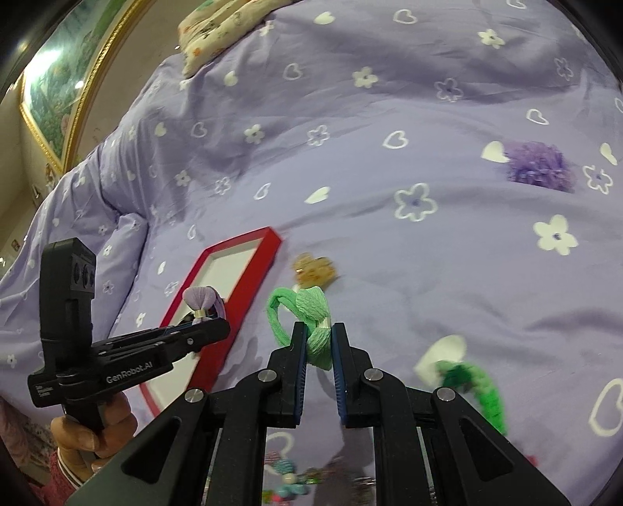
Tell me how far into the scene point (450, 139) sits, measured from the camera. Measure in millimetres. Depth: 248mm.
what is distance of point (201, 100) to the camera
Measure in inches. It's roughly 16in from the lens.
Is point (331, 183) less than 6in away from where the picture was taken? no
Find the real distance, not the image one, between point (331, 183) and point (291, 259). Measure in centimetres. Approximately 13cm.
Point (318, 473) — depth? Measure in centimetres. Close to 12cm.
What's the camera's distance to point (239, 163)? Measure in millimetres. It's roughly 464mm from the lens.
